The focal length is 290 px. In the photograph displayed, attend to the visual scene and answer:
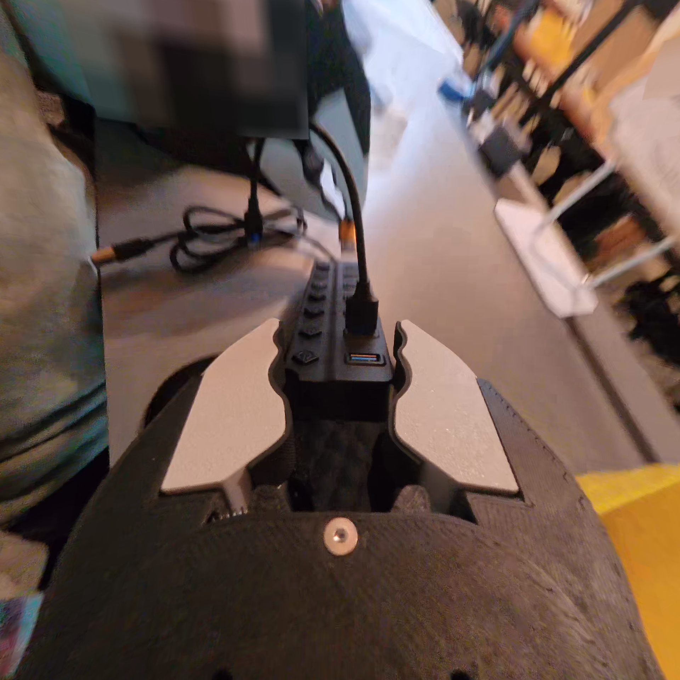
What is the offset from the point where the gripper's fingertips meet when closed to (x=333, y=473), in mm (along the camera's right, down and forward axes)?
(-4, 93, 37)

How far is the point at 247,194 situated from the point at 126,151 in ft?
0.308

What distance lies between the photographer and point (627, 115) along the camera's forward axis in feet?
1.262

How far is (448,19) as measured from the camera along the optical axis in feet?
10.306

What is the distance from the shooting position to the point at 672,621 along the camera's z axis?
0.845ft

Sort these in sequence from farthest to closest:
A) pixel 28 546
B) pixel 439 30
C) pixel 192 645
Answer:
pixel 439 30 > pixel 28 546 > pixel 192 645

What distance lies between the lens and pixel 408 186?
15.79 inches

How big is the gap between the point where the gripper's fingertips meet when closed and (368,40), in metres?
0.412

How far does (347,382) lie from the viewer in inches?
4.21

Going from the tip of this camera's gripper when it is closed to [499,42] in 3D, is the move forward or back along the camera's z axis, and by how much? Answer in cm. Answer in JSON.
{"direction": "forward", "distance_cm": 57.5}

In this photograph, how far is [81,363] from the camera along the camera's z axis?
181 mm

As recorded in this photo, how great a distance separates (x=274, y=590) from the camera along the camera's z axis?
0.044 m

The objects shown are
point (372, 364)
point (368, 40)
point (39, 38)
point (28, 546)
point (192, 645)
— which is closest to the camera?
point (192, 645)

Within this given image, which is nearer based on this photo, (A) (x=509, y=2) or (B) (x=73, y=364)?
(B) (x=73, y=364)

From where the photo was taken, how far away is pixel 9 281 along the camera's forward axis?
0.469ft

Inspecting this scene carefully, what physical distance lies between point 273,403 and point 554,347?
0.451 meters

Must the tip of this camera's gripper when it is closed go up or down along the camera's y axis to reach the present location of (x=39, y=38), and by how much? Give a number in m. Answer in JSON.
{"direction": "up", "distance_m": 0.193}

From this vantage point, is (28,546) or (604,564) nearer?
(604,564)

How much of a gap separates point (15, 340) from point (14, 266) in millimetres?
38

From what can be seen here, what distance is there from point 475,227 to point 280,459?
476mm

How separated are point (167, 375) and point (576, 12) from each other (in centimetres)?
378.2

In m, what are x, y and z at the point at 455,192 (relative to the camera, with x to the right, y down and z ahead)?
(0.184, -0.235, 0.456)

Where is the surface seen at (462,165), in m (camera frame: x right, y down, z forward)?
(0.218, -0.311, 0.509)

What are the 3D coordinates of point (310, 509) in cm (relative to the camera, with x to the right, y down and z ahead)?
(-1.8, 10.0, 16.9)

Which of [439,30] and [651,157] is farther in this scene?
[439,30]

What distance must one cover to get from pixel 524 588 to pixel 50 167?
0.871 ft

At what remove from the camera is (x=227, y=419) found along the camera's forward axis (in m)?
0.077
